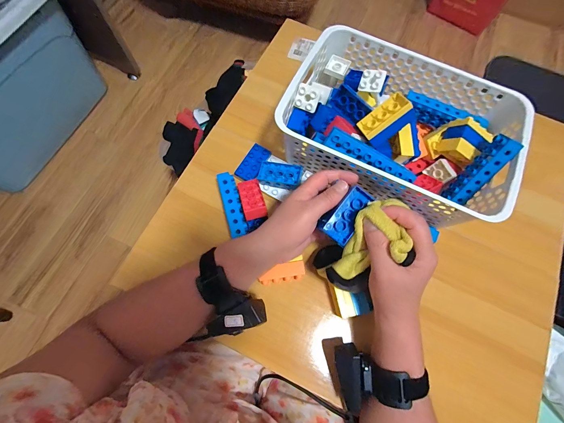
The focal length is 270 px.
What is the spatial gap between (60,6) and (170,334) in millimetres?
1010

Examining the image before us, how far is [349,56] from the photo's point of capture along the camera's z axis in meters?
0.43

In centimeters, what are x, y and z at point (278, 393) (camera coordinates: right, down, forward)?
(-0.5, 27.4, 40.3)

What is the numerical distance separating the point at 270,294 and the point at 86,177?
0.89 meters

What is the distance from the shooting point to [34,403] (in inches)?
8.09

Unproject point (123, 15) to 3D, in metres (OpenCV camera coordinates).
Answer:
(-0.728, -0.898, 1.226)

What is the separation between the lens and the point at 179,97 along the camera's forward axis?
3.547 ft

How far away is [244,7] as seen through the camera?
101.7cm

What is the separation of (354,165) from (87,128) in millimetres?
1072

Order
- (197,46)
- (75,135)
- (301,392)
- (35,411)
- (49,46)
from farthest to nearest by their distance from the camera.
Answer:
(197,46), (75,135), (49,46), (301,392), (35,411)

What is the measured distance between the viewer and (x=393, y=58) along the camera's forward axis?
1.322ft

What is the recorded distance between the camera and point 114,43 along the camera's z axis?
0.96 meters

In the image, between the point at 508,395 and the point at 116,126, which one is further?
the point at 116,126

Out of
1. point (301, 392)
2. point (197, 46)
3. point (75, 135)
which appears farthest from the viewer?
point (197, 46)

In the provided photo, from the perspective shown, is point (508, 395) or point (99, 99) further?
point (99, 99)

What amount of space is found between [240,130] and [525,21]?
1.63m

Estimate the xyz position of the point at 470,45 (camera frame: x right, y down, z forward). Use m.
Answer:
(0.881, -0.779, 1.255)

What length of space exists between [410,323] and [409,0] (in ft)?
5.40

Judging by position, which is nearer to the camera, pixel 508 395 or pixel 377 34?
pixel 508 395

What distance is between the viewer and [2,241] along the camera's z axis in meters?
0.87

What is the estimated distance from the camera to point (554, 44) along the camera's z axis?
1.26 metres

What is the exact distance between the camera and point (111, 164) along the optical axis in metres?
0.97

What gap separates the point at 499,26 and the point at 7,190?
7.078 ft
